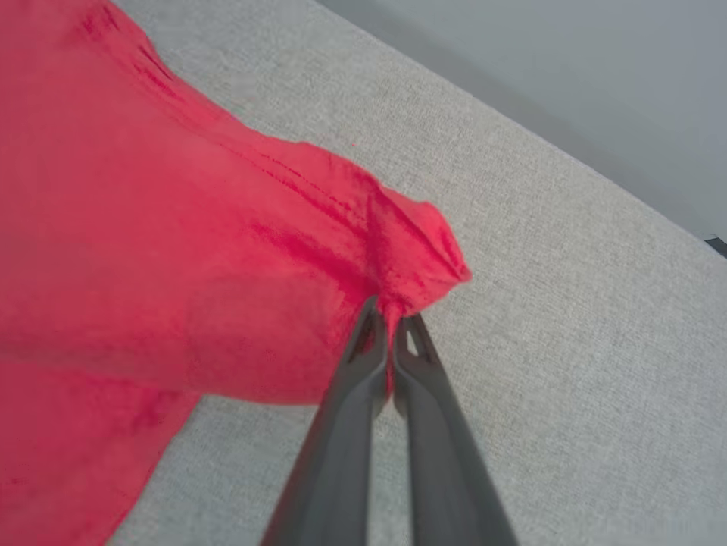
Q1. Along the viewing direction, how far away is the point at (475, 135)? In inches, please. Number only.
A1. 9

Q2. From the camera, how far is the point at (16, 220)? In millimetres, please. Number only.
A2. 155

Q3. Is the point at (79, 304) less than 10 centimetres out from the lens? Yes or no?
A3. No.

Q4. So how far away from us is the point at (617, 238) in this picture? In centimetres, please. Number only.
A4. 22

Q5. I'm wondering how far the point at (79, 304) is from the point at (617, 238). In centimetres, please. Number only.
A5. 29

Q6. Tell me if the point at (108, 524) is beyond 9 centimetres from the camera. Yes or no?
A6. Yes.

